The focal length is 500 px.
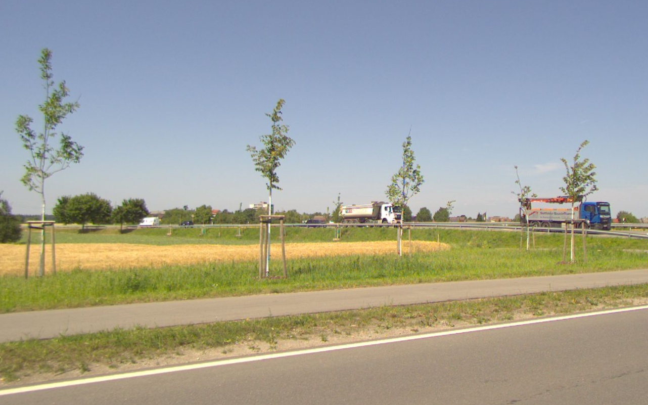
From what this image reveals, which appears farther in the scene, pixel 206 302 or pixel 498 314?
pixel 206 302

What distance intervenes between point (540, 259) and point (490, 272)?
640cm

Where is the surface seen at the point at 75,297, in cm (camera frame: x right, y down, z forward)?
(-496, 183, 1031)

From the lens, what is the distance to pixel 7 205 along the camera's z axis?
6779 cm

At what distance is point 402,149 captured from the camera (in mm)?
24253

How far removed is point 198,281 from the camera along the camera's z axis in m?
12.3

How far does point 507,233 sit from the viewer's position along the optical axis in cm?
4682

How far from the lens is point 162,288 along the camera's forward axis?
11583 millimetres

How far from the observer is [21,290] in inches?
433

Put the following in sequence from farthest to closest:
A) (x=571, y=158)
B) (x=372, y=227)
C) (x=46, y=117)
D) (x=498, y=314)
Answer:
1. (x=372, y=227)
2. (x=571, y=158)
3. (x=46, y=117)
4. (x=498, y=314)

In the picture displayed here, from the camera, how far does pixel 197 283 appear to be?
12265mm

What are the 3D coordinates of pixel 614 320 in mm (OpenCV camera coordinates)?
(4169, 1624, 6796)

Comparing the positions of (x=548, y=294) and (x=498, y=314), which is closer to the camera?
(x=498, y=314)

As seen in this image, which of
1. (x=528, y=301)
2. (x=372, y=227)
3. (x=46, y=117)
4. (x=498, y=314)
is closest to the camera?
(x=498, y=314)

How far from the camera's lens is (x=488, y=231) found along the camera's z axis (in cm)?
4945

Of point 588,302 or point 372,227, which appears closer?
point 588,302

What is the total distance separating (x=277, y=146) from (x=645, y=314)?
9559mm

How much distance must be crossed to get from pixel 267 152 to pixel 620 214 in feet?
177

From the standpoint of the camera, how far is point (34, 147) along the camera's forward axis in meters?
15.9

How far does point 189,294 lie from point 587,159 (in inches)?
627

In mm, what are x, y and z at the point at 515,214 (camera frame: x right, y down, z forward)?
(21611, 1259, 54690)

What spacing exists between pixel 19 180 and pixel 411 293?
12385mm

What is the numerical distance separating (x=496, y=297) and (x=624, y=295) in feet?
8.80
